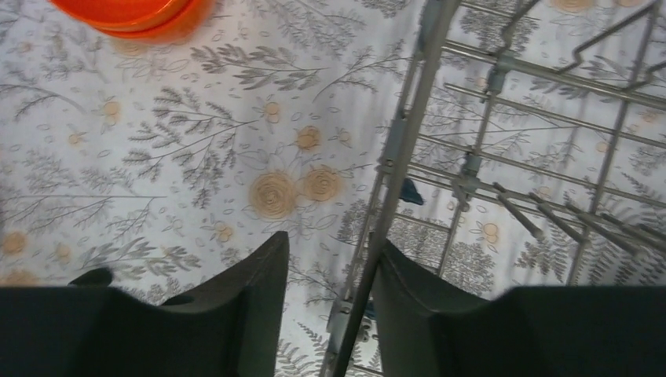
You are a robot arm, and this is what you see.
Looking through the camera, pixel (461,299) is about 2.9 inches away.
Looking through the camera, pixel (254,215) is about 11.0 inches away.
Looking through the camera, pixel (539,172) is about 10.5 inches away.
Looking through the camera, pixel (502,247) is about 10.7 inches away.
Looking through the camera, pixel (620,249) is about 10.5 inches away.
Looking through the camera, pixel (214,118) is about 11.0 inches away.
